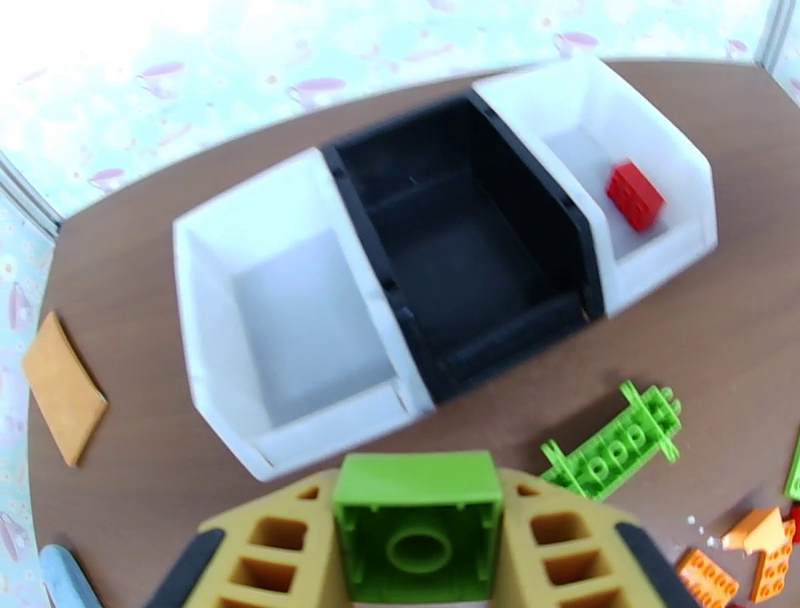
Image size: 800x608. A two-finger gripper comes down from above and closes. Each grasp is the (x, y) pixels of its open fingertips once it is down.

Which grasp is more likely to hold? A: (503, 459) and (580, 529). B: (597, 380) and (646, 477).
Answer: B

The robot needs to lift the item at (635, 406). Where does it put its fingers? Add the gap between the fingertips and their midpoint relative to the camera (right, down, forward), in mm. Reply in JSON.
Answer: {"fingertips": [[591, 508], [622, 375]], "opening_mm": 88, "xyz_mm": [125, 93, 226]}

